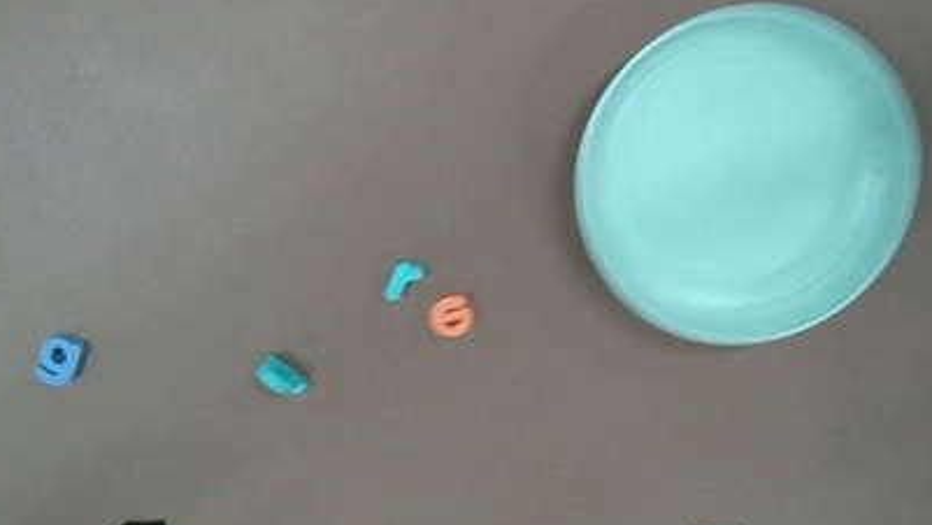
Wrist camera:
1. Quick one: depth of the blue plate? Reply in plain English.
Around 54.4 centimetres.
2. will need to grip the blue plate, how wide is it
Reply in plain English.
Looks like 20.4 centimetres.
